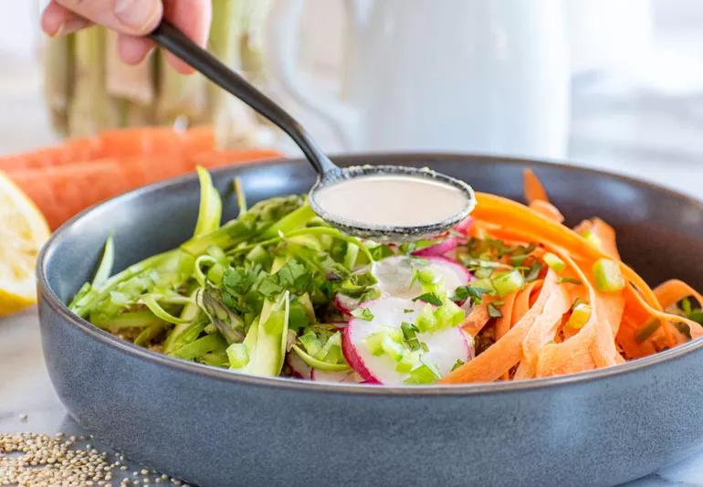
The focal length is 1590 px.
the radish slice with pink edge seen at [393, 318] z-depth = 40.0 centimeters
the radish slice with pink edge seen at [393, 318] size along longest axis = 3.2 centimeters
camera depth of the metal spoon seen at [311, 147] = 46.1 centimeters
